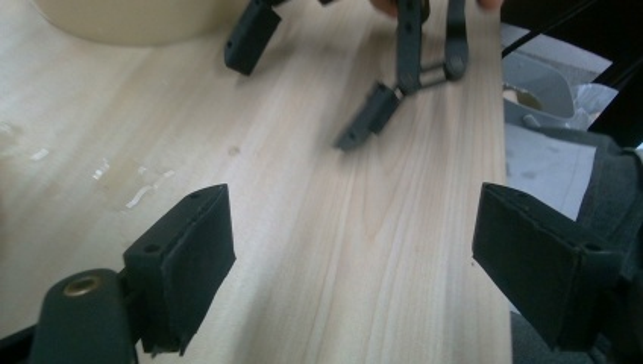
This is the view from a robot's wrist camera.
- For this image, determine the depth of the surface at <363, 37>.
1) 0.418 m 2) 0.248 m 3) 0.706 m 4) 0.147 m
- 2) 0.248 m
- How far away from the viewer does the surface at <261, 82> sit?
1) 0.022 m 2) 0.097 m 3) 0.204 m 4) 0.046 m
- 3) 0.204 m
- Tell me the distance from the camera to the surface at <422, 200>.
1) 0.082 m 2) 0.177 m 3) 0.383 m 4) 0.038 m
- 2) 0.177 m
